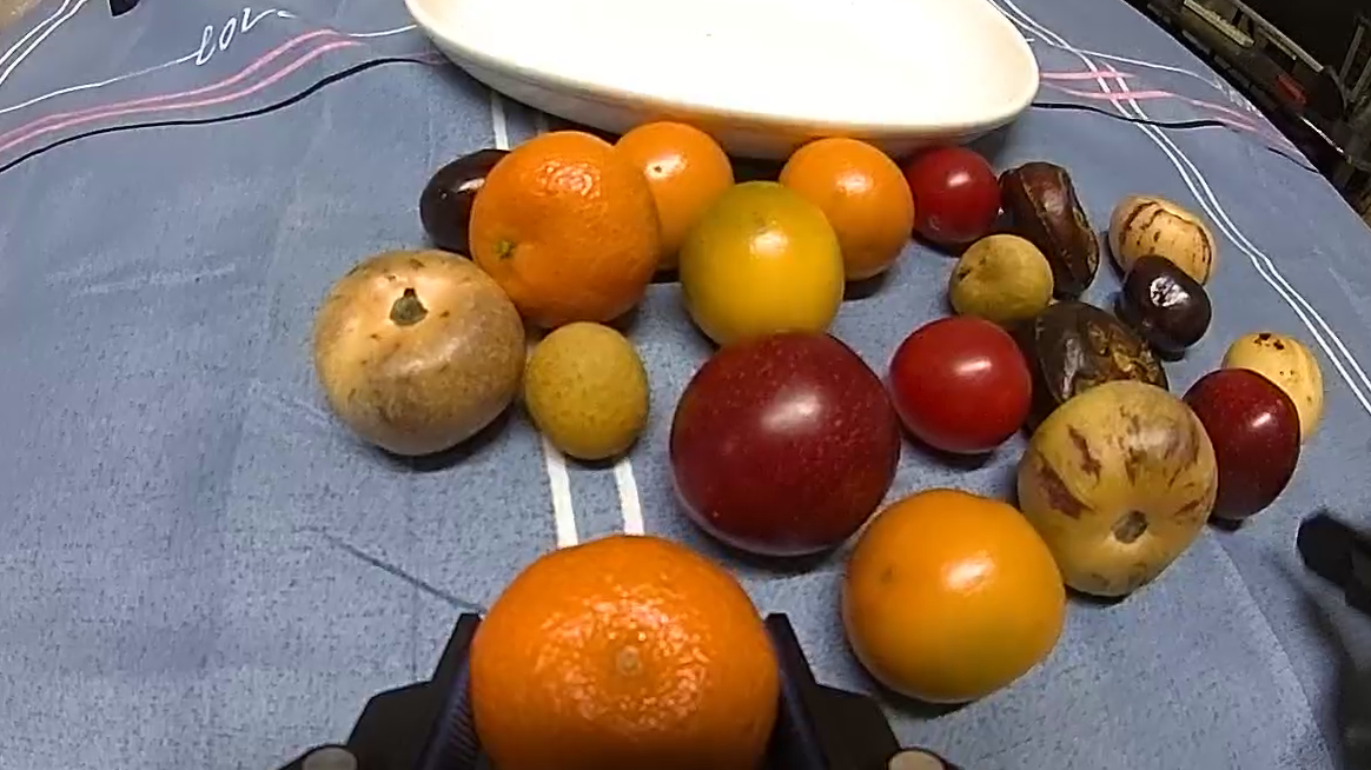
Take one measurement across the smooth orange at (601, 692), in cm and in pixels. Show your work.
Actual span ~ 4.2 cm
Endpoints: (476, 724), (772, 650)
Apparent span = sqrt((772 - 476)**2 + (724 - 650)**2) = 305 px
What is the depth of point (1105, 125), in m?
0.258
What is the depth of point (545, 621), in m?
0.092
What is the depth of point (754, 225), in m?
0.146
